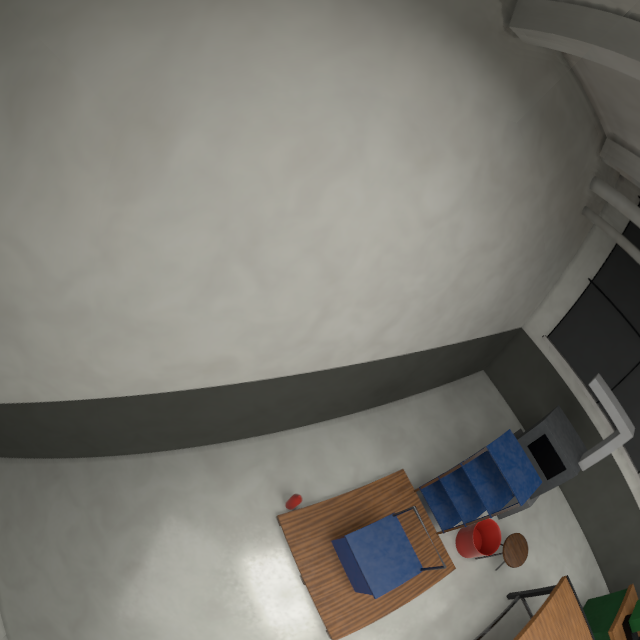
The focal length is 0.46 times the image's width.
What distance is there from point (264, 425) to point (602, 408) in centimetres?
450.8

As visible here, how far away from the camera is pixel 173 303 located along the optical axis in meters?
1.321

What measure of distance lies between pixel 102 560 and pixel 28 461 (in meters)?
1.299

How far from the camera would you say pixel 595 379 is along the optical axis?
1904 millimetres

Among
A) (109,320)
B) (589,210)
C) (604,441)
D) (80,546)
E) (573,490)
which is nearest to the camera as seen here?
(109,320)

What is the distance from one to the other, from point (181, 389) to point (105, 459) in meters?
1.483

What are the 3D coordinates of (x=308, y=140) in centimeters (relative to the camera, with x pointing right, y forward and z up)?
(-4.6, 100.8, 71.2)

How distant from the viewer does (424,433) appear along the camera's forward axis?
3.389 m

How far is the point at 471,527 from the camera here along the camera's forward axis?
2.299 metres

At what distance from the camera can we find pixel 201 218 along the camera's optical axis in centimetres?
108.2

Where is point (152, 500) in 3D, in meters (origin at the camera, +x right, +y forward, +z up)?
(-1.539, 2.014, -1.659)

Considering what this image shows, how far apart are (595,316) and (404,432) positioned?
3.139 meters

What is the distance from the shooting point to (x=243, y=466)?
256.3 cm

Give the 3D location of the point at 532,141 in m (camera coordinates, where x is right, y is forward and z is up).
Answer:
(1.430, 1.334, 1.201)

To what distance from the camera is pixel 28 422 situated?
1383 mm

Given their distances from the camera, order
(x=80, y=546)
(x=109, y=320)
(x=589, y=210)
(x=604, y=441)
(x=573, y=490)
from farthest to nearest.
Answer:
1. (x=573, y=490)
2. (x=589, y=210)
3. (x=604, y=441)
4. (x=80, y=546)
5. (x=109, y=320)

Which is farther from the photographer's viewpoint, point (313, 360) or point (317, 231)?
point (313, 360)

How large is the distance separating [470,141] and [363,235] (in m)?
0.827

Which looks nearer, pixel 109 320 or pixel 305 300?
pixel 109 320

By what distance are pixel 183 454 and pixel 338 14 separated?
3.344m

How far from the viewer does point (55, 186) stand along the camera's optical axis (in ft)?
2.255

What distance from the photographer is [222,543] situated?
76.66 inches

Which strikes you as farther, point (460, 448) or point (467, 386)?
point (467, 386)
